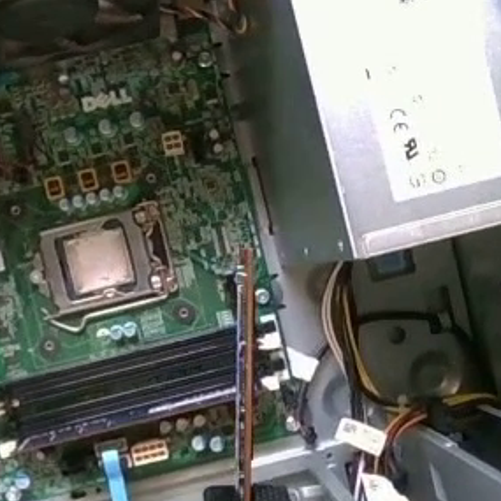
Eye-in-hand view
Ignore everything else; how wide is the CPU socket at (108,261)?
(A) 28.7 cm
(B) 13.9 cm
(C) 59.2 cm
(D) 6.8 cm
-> D
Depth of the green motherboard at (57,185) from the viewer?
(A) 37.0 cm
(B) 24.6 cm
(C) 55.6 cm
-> A
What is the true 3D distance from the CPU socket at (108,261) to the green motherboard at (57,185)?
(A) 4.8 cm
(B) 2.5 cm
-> A
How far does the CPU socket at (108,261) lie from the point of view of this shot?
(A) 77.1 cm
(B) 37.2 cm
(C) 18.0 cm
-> B
